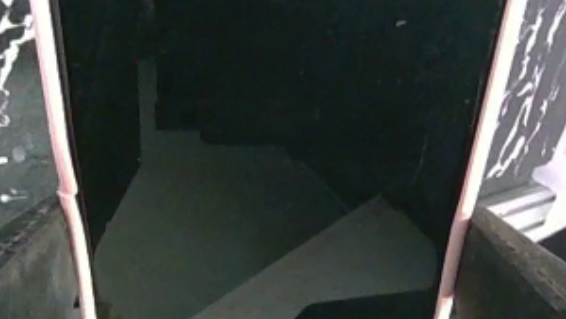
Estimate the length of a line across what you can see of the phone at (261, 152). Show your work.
True size: about 7.4 cm
Endpoints: (53, 143), (486, 162)
Size in the image = sqrt((486 - 53)^2 + (162 - 143)^2) = 433 px
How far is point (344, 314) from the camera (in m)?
0.145
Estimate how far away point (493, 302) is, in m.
0.121
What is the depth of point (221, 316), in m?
0.145
